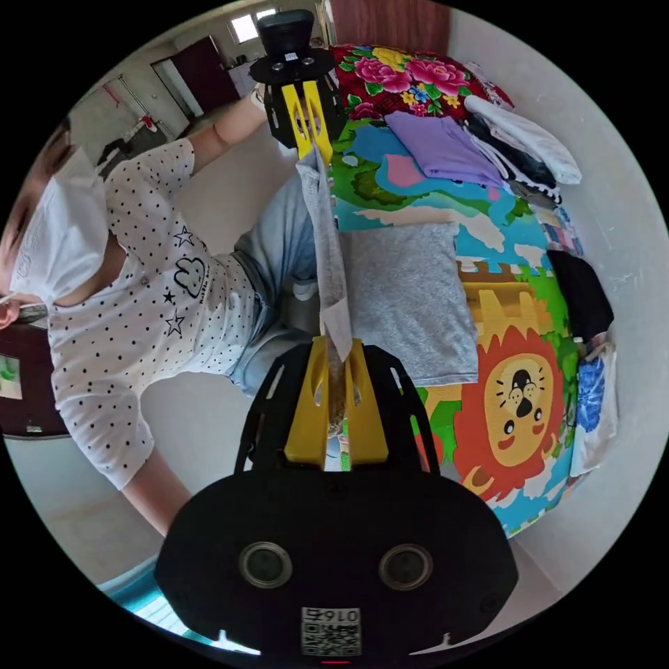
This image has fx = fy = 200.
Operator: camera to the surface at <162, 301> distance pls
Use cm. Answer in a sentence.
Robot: It's roughly 30.4 cm from the lens.
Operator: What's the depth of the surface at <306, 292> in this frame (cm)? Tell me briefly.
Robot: Looks like 114.9 cm.
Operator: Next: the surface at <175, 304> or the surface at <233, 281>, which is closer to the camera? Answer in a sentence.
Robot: The surface at <175, 304> sits closer.
